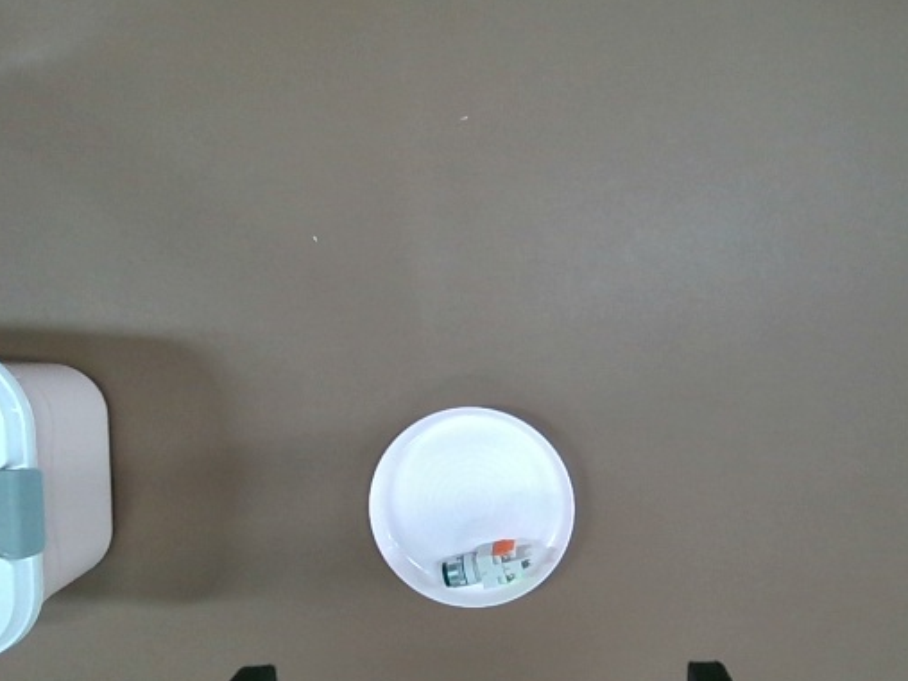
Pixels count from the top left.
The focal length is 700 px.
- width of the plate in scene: 18.5 centimeters.
